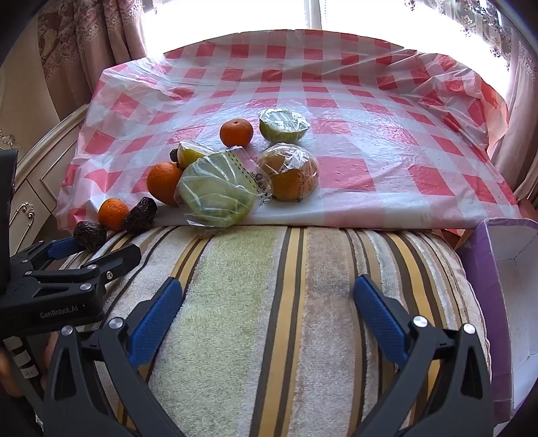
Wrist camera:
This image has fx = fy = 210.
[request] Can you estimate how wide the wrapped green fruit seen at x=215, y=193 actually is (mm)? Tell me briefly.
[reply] Around 59 mm, I'd say.
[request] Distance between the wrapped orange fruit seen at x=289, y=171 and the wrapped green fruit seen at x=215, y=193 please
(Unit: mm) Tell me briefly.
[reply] 63 mm
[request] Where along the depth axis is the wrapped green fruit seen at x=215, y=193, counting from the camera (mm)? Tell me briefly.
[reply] Around 151 mm.
